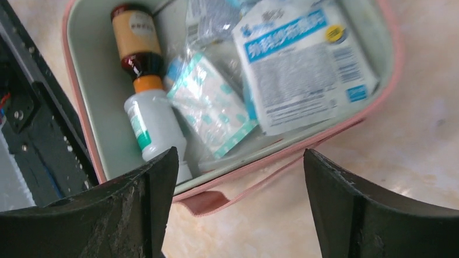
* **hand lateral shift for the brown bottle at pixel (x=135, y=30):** 113 millimetres to the left
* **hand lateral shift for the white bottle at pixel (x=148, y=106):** 94 millimetres to the left
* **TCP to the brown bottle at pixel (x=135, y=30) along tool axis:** 160 millimetres
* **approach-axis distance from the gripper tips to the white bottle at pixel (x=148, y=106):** 91 millimetres
